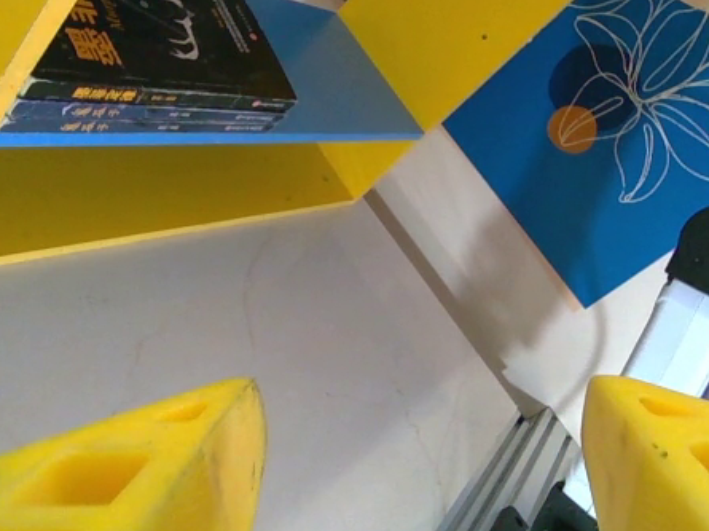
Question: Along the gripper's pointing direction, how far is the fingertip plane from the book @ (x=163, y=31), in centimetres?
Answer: 33.7 centimetres

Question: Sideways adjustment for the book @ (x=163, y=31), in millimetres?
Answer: left by 168 millimetres

